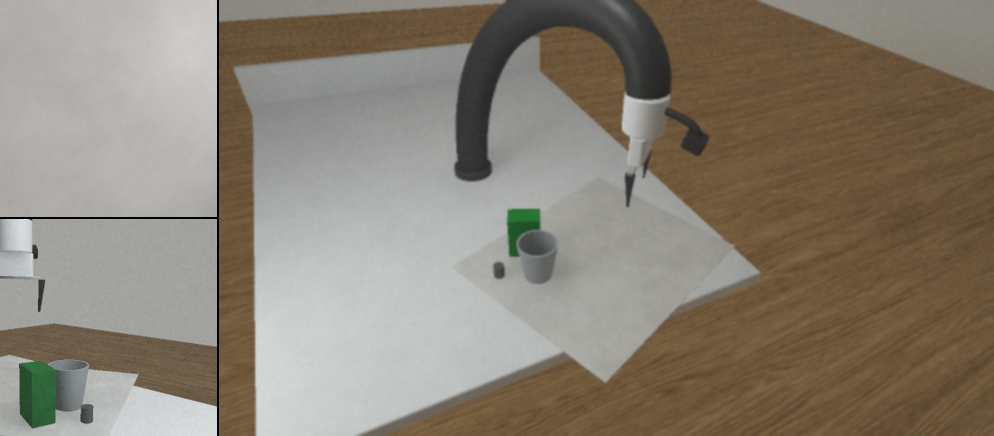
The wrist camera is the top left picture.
Input: Estimate how far from the lens pixel (x=152, y=215) is.
Output: Around 34.0 cm.
Input: Find the distance between pixel (x=152, y=215) and pixel (x=153, y=141).
Output: Around 6.8 cm.
Input: How far off is pixel (x=153, y=141) from whoever took this picture?
Output: Around 31.5 cm.
Input: I want to know how far pixel (x=40, y=50) is from the camera.
Output: Around 29.8 cm.
Input: Distance of pixel (x=105, y=33) relative to pixel (x=40, y=50)?
Output: Around 4.8 cm.
